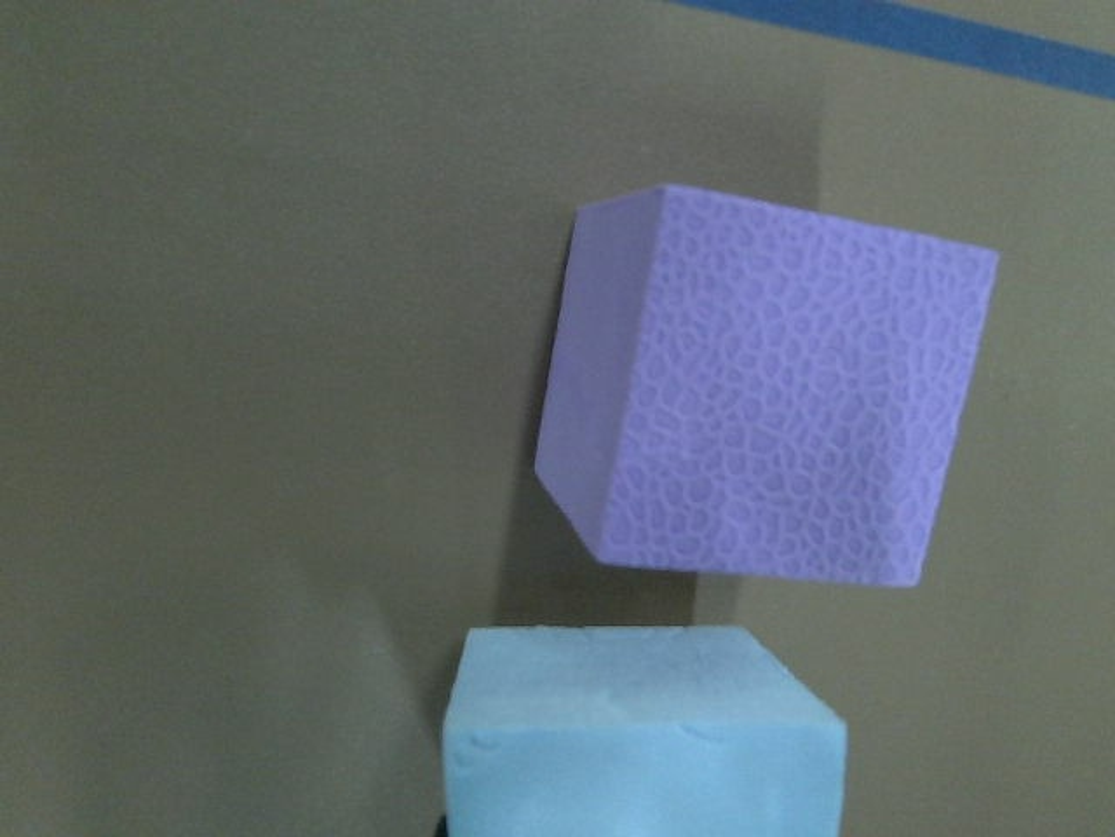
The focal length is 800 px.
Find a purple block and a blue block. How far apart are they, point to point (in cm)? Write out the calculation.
Purple block: pixel (760, 370), depth ≈ 12.9 cm
Blue block: pixel (582, 731), depth ≈ 11.8 cm
Gap in the image plane ≈ 6.1 cm
Depth gap = 12.9 - 11.8 = 1.1 cm
Distance = √(gap in the image plane² + depth gap²) = √(6.1² + 1.1²) = 6.2 cm
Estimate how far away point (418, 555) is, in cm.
18.7
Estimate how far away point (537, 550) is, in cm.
19.3
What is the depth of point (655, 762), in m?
0.118
